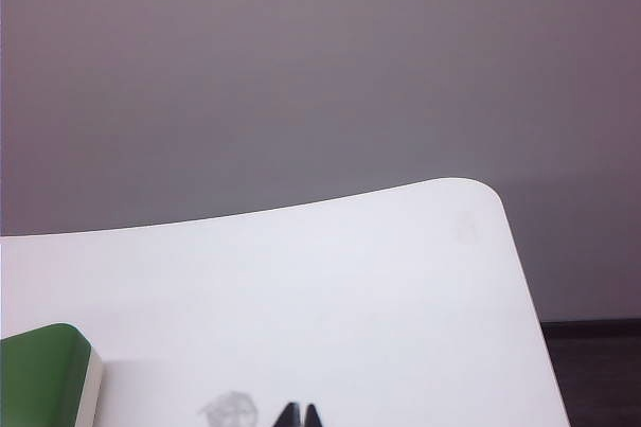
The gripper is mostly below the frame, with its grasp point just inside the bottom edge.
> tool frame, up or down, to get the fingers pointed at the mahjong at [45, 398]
down
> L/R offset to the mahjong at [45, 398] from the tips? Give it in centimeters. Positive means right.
-17.2
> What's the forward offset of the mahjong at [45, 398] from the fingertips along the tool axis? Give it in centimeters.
12.5
